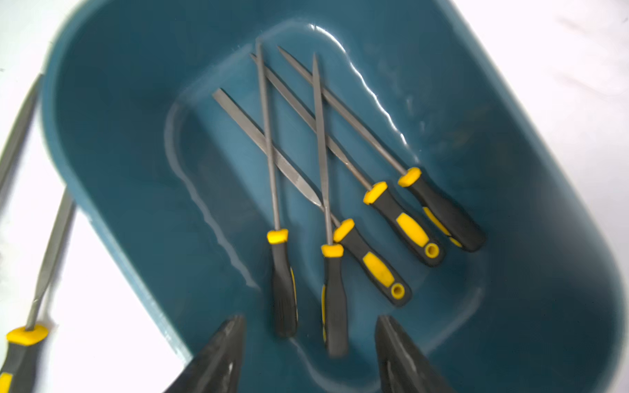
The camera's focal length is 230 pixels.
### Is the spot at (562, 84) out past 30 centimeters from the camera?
no

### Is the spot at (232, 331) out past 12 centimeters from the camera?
no

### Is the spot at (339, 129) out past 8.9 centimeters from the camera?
yes

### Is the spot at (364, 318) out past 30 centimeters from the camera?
no

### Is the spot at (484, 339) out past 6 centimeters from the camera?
yes

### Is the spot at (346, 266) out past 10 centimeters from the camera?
yes

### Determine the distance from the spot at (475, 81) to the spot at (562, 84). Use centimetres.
~11.8 centimeters

